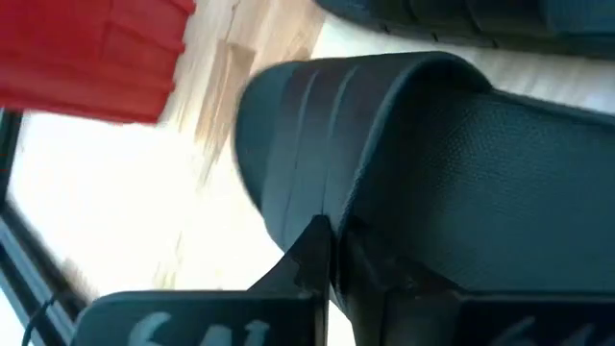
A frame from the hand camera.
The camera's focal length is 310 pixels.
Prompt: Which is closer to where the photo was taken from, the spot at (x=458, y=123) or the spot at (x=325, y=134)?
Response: The spot at (x=325, y=134) is closer.

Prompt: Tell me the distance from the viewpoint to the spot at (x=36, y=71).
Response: Close to 177 millimeters.

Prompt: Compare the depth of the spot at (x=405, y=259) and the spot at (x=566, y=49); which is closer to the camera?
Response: The spot at (x=405, y=259) is nearer.

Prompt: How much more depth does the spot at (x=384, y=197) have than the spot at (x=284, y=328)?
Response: Around 121 millimeters, I think.

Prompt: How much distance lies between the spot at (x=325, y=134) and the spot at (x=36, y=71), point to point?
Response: approx 180 millimeters

